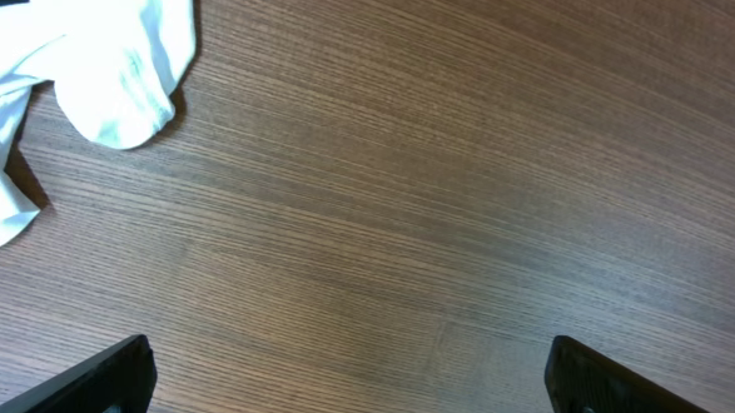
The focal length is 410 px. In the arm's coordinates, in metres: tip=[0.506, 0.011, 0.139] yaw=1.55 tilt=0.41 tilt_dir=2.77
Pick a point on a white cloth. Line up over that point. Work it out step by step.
White cloth: at (98, 38)
Where the gripper would land: (315, 250)
Offset right in the image ≈ -0.110 m
Offset up in the image ≈ 0.112 m
Image right, in the arm's axes = (cos(yaw), sin(yaw)) = (cos(1.55), sin(1.55)) = (0.021, 1.000)
Image up, in the arm's axes = (-sin(yaw), cos(yaw)) = (-1.000, 0.021)
Move = offset right * image right + offset up * image up = -0.110 * (0.021, 1.000) + 0.112 * (-1.000, 0.021) = (-0.114, -0.108) m
Goal = tip + move = (0.506, 0.011) + (-0.114, -0.108) = (0.392, -0.097) m
Length of the move = sqrt((-0.114)^2 + (-0.108)^2) = 0.157 m
Lined up before the move (within 0.02 m)? 0.157 >= 0.02, so no
